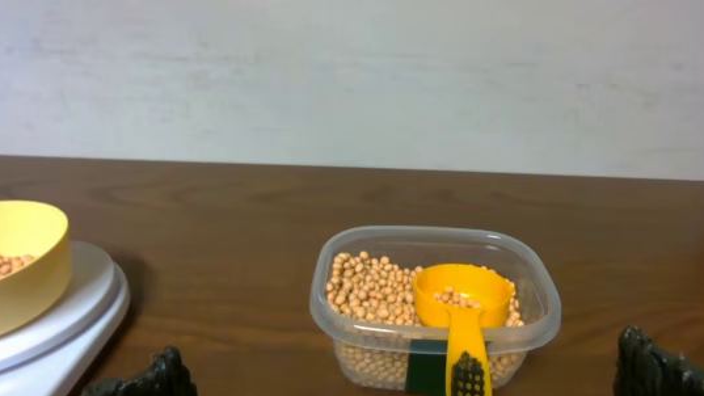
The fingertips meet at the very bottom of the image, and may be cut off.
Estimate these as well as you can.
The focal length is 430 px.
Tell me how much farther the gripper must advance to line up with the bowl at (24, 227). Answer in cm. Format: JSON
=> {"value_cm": 21.4}
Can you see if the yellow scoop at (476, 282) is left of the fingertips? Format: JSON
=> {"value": false}
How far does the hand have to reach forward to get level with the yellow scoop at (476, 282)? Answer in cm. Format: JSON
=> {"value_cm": 20.0}
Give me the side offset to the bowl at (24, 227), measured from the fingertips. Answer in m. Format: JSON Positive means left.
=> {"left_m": 0.276}
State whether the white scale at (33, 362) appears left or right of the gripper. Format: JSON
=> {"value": "left"}
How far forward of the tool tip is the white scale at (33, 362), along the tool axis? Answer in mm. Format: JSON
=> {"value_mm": 136}
